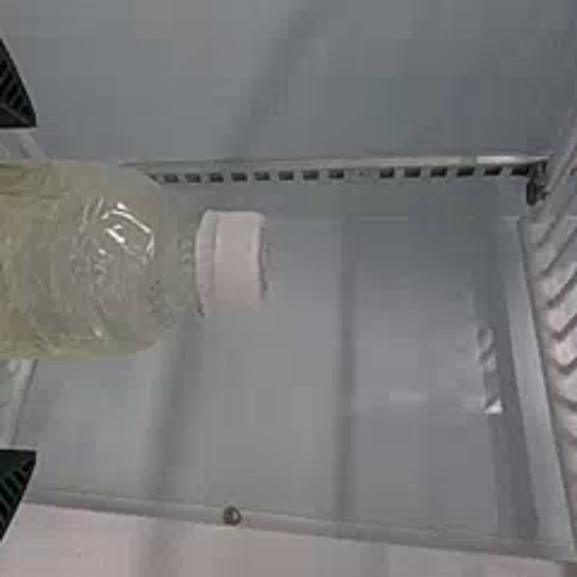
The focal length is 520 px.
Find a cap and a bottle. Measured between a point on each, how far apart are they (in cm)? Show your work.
Cap: pixel (229, 234), depth ≈ 14.2 cm
Bottle: pixel (20, 258), depth ≈ 13.6 cm
Gap across the image ≈ 5.5 cm
Depth gap = 14.2 - 13.6 = 0.6 cm
Total distance = sqrt(gap across the image^2 + depth gap^2) = sqrt(5.5^2 + 0.6^2) = 5.5 cm
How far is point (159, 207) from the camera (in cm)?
14.4
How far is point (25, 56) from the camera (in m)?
0.254
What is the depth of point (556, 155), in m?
0.258
